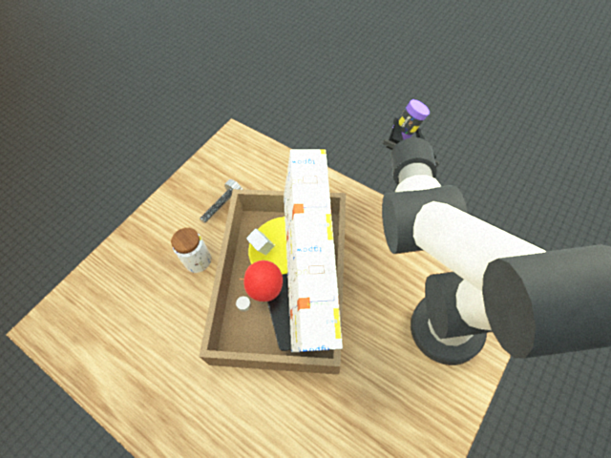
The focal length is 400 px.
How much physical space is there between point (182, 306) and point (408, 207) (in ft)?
1.72

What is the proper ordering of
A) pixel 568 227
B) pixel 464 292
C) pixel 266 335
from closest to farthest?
1. pixel 464 292
2. pixel 266 335
3. pixel 568 227

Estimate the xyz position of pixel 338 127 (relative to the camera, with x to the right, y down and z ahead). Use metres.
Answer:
(0.170, -0.527, 2.094)

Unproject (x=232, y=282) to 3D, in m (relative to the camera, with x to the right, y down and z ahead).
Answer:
(-0.162, 0.119, 0.892)

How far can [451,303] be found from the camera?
2.064ft

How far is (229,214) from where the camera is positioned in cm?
89.8

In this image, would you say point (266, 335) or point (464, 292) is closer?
point (464, 292)

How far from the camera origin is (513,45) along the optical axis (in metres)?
2.36

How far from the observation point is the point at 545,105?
210.5 centimetres

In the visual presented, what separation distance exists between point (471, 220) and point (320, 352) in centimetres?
40.5

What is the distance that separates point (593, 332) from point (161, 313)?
2.494 feet

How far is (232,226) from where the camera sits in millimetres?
894

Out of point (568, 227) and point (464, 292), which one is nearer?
point (464, 292)

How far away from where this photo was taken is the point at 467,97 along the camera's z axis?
2160mm

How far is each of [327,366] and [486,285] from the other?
35.7 centimetres

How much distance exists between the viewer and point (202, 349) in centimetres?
74.9

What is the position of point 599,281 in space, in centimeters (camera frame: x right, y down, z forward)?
(28.7, 5.2, 39.6)

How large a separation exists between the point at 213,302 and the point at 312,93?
5.611 feet

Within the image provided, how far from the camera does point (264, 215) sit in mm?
979

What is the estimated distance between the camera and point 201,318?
858mm

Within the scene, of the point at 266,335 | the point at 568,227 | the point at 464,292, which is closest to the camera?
the point at 464,292

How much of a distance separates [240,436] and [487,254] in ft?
1.79
